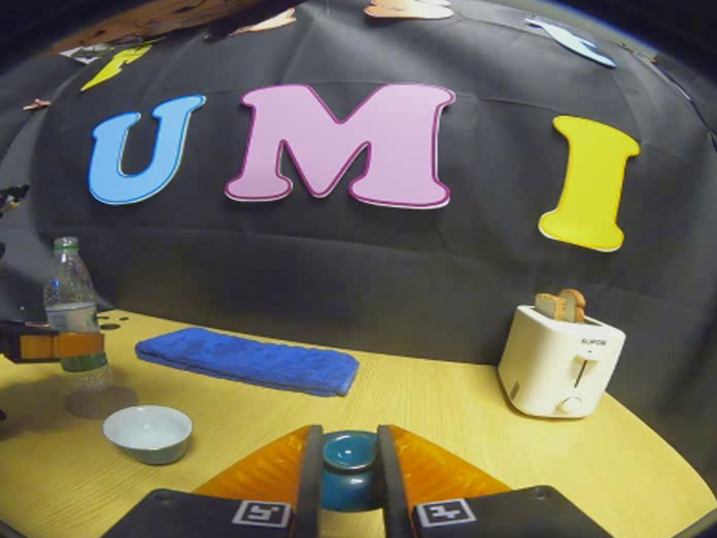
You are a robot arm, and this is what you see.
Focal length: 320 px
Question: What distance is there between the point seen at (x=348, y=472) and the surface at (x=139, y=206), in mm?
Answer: 687

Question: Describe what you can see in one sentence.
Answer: My gripper holds a small teal container over a wooden table with a bowl, a plastic bottle, a folded blue towel and a white toaster with bread in it, in front of a black cloth backdrop with colourful letters.

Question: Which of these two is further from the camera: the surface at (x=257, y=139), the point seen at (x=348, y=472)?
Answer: surface at (x=257, y=139)

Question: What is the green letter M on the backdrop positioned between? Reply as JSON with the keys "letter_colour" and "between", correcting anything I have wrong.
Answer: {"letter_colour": "pink, not green", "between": ["blue U", "yellow I"]}

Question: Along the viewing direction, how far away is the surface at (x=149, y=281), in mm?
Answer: 574

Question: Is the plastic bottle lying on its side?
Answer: No, it's upright.

